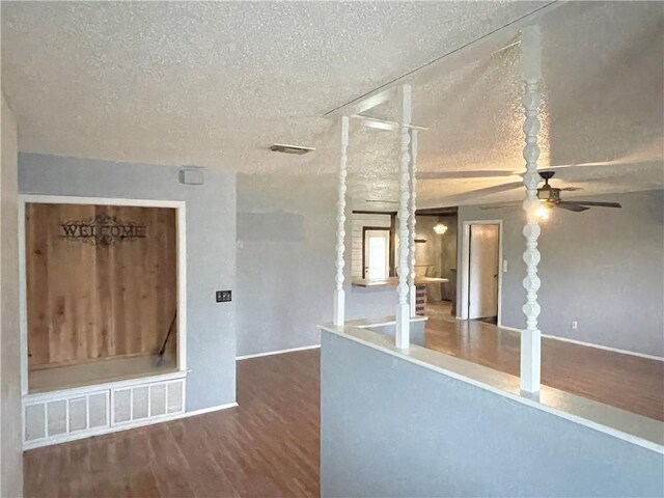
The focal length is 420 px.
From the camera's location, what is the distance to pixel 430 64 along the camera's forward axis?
164cm

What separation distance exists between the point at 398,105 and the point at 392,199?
4.73 metres

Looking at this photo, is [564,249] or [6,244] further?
[564,249]

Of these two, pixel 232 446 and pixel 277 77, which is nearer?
pixel 277 77

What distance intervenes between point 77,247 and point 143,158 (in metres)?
1.52

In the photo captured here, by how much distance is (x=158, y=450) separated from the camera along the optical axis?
10.9ft

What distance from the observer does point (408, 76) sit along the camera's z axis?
1759mm

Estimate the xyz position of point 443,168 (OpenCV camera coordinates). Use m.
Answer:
(1.04, -0.75, 3.96)

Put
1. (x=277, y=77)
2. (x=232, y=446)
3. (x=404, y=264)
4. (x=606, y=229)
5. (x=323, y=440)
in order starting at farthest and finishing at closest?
(x=606, y=229) > (x=232, y=446) > (x=323, y=440) > (x=404, y=264) > (x=277, y=77)

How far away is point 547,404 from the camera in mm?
1289

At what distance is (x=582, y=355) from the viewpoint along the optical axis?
18.6 feet

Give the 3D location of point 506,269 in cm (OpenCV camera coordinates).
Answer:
(300, 35, 726)

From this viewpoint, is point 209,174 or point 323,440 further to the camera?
point 209,174

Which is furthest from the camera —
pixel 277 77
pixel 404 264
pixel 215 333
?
pixel 215 333

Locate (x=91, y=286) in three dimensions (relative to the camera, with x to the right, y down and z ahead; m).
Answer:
(-2.49, 0.39, 4.39)

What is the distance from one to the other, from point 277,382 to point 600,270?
473cm

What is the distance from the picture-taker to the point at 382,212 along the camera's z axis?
8680 millimetres

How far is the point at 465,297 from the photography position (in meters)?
8.13

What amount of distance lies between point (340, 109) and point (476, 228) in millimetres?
6549

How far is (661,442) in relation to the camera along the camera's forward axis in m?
1.03

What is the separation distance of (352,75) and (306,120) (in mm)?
707

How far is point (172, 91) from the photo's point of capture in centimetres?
191

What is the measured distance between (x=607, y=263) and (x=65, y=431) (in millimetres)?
6629
